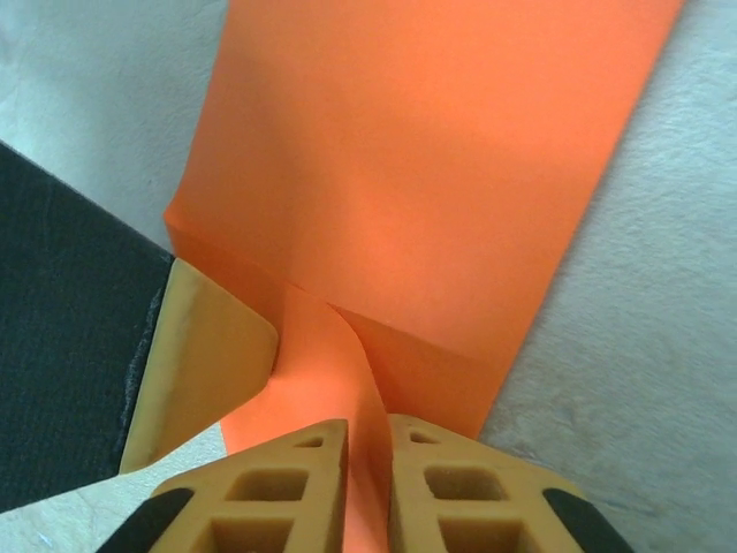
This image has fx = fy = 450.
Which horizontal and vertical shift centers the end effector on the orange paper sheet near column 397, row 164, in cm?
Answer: Move 0.6 centimeters to the right and 5.1 centimeters up.
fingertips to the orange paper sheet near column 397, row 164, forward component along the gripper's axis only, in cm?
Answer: Estimated 2.4 centimeters.
